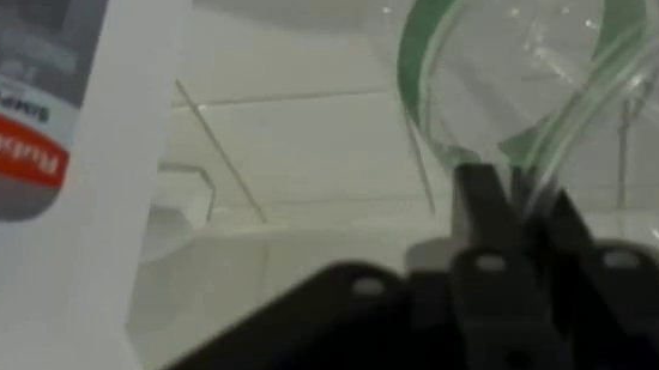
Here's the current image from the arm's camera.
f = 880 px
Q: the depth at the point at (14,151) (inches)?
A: 8.8 inches.
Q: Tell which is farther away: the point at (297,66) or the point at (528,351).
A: The point at (297,66).
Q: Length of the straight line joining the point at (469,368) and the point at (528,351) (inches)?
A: 0.3 inches.
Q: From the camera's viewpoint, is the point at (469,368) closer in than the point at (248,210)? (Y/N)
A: Y.
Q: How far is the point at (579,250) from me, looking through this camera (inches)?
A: 5.3 inches.
